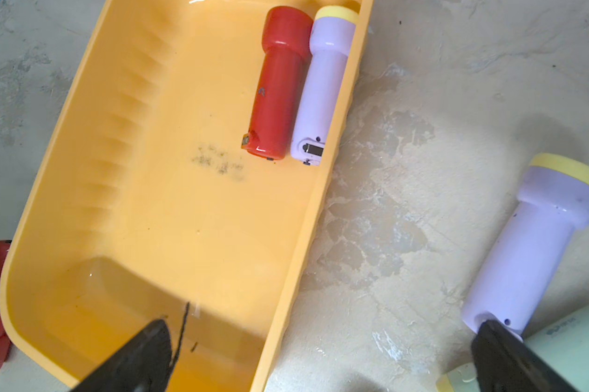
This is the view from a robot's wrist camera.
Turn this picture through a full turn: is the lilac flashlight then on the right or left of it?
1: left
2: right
2

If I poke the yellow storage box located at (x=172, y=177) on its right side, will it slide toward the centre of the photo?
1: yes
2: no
2

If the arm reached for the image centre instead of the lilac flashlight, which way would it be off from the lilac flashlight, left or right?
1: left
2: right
1

